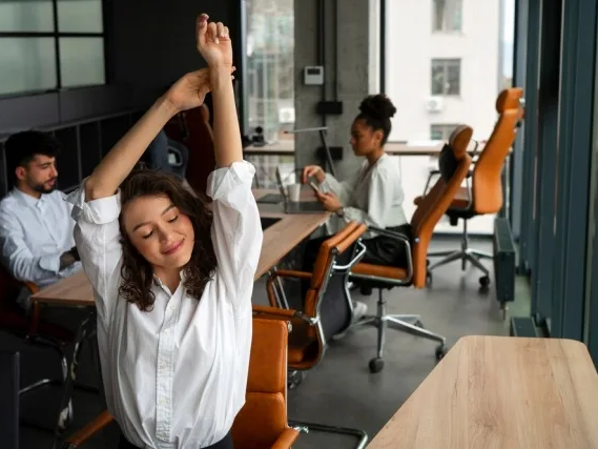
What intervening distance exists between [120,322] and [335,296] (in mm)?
1955

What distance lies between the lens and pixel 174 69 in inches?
362

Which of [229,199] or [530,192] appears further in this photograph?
[530,192]

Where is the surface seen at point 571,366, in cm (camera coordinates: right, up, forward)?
(71, -37, 257)

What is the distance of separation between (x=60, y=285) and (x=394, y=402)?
1672 mm

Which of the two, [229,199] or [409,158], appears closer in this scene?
[229,199]

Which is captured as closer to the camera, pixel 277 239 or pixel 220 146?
pixel 220 146

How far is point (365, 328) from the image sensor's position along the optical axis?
5.60 metres

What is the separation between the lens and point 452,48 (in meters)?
8.20

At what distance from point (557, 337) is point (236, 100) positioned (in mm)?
4987

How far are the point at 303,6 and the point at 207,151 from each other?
168 centimetres

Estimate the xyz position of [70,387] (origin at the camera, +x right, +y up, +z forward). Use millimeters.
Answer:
(-902, -644, 3855)

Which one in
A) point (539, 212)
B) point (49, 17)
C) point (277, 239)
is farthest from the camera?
point (49, 17)

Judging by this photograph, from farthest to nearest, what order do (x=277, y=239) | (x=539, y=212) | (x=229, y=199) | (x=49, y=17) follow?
(x=49, y=17)
(x=539, y=212)
(x=277, y=239)
(x=229, y=199)

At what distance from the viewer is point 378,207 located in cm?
514

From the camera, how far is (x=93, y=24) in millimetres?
8690

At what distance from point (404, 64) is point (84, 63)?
9.07ft

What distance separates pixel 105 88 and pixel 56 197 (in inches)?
150

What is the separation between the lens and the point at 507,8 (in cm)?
823

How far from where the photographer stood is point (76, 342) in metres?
3.92

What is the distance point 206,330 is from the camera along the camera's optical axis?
7.59 feet

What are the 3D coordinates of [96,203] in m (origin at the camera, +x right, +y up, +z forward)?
(-0.47, 0.05, 2.26)

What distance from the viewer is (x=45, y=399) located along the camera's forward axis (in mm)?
4621
